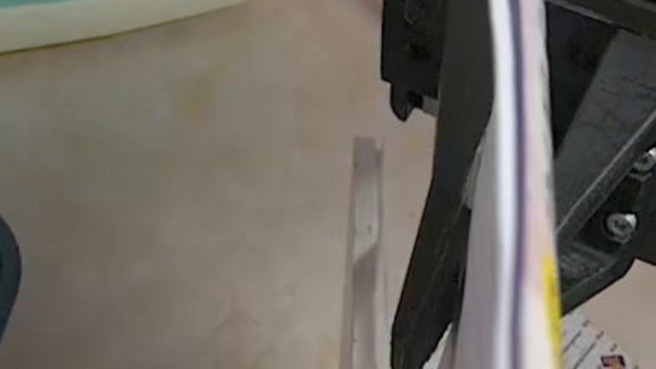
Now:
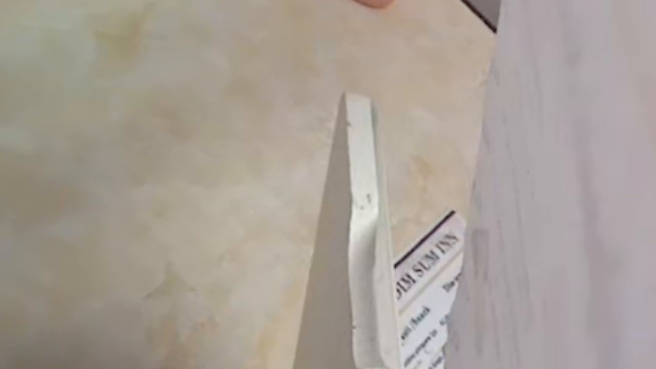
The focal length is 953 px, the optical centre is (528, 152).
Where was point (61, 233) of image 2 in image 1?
[139, 274]
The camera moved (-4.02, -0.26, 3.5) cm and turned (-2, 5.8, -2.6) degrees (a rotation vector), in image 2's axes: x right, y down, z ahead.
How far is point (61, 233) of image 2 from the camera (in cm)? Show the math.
Match in image 1: (139, 274)
Lens distortion: small, but non-square pixels can throw off triangulation
Depth ≈ 47.1 cm
